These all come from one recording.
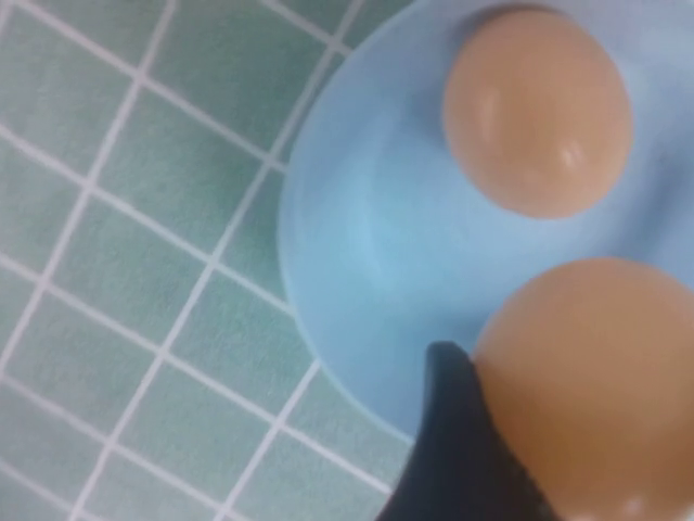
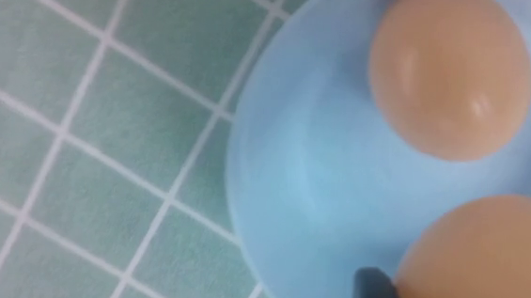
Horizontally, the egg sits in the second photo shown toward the right.
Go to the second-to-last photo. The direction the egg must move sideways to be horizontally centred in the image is left.
